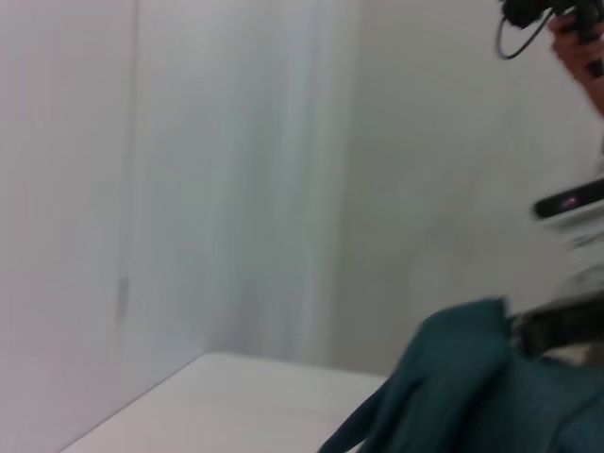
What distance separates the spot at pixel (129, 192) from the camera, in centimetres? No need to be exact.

About 60 cm

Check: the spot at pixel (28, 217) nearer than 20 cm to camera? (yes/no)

No

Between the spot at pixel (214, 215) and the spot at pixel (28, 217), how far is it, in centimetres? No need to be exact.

About 37 cm

